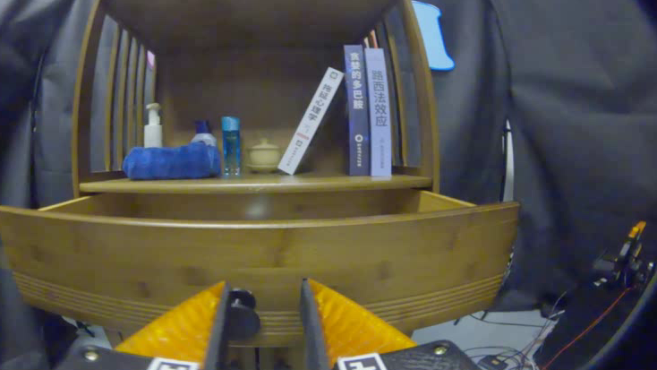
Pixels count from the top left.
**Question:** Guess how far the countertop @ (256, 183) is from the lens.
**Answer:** The camera is 380 millimeters from the countertop @ (256, 183).

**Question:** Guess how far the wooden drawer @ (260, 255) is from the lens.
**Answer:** The camera is 160 millimeters from the wooden drawer @ (260, 255).

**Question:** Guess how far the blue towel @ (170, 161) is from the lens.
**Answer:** The camera is 434 millimeters from the blue towel @ (170, 161).

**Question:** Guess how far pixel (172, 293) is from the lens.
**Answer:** The camera is 153 millimeters from pixel (172, 293).

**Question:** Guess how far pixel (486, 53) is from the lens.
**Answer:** The camera is 897 millimeters from pixel (486, 53).

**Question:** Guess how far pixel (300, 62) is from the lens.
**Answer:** The camera is 722 millimeters from pixel (300, 62).

